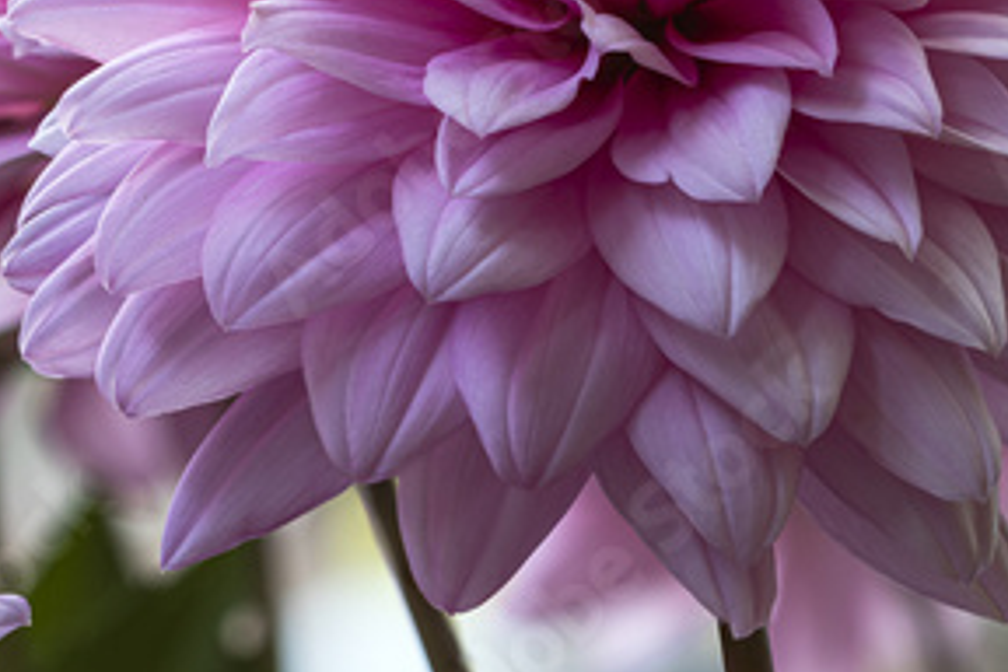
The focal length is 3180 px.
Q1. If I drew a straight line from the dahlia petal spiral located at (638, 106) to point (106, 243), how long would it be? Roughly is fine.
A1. 5 cm

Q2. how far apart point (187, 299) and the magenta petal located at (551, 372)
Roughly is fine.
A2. 3 cm

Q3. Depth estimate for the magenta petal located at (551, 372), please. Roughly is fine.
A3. 27 cm

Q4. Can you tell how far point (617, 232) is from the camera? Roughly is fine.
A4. 28 cm

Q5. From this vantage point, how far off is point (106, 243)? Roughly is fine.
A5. 28 cm

